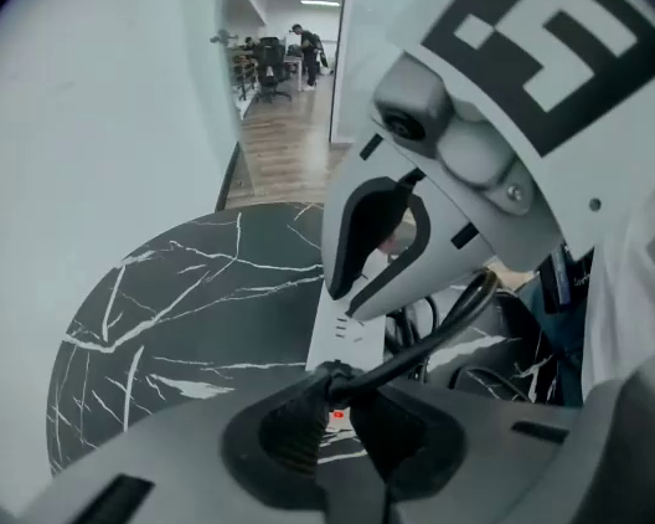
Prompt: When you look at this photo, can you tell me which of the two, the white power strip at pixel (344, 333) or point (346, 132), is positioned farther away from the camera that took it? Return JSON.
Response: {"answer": "point (346, 132)"}

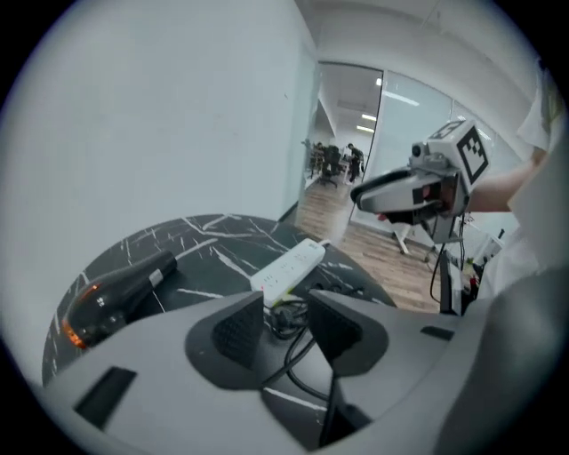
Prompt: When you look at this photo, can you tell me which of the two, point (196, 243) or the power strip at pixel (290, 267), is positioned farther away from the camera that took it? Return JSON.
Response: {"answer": "point (196, 243)"}

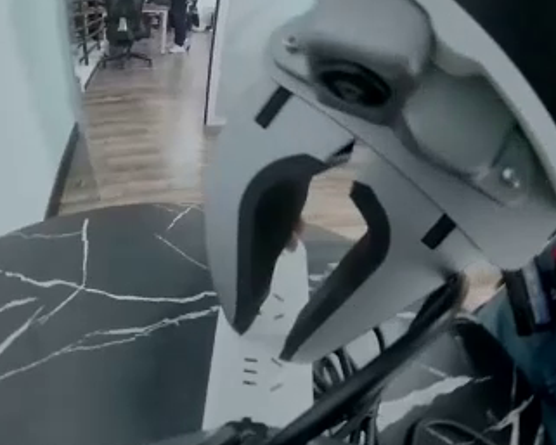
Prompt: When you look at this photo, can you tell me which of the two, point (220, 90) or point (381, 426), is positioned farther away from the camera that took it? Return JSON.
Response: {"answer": "point (220, 90)"}

